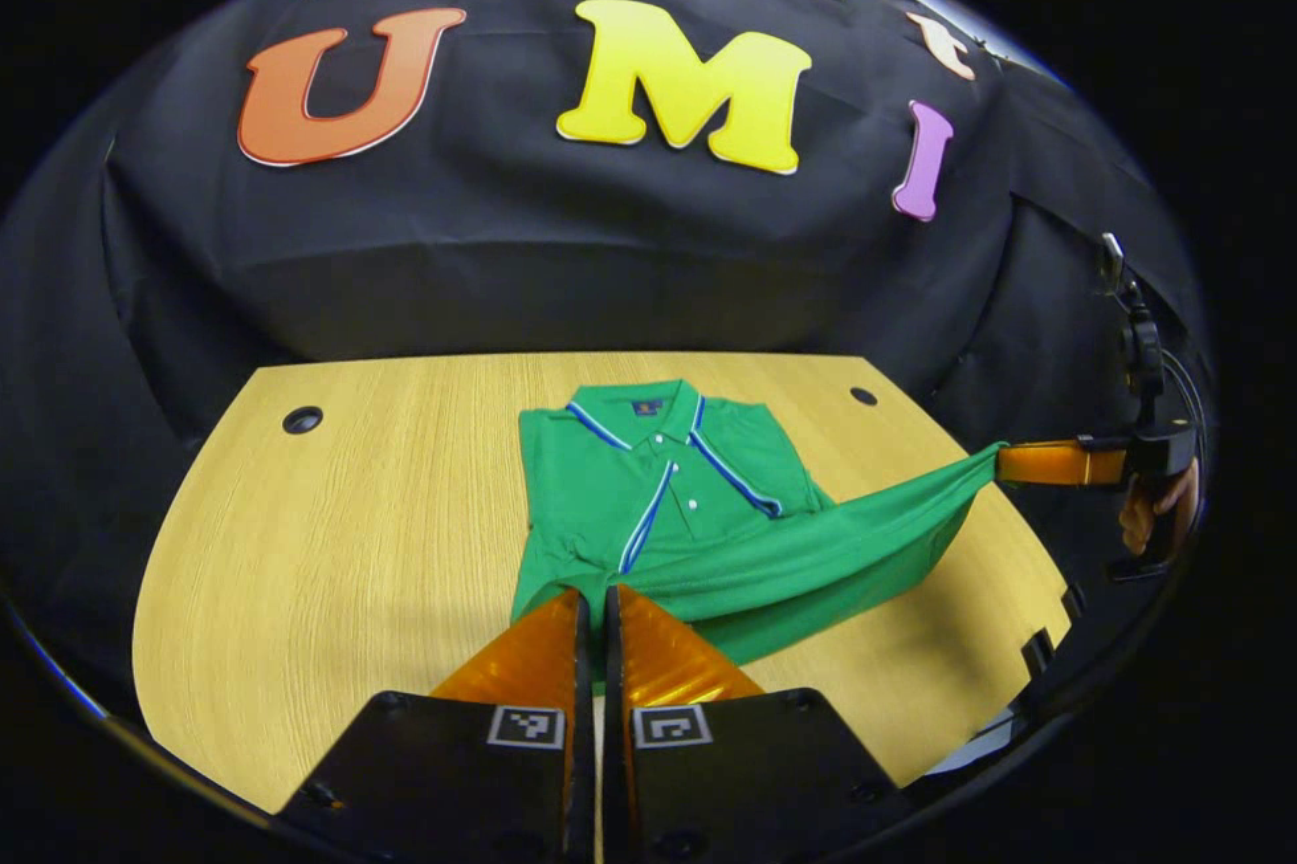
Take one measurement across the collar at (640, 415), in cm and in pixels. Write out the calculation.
Physical size: about 15.5 cm
Opposite edges: (580, 420), (703, 410)
Size in the image = sqrt((703 - 580)^2 + (420 - 410)^2) = 123 px
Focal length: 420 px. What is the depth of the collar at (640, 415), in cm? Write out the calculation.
Depth = focal length * physical size / size in the image = 420 * 15.5 / 123 = 52.9 cm
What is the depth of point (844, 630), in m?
0.274
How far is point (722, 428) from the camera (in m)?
0.493
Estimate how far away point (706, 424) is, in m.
0.498
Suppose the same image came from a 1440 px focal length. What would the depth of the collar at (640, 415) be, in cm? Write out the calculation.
Depth = focal length * physical size / size in the image = 1440 * 15.5 / 123 = 181.5 cm
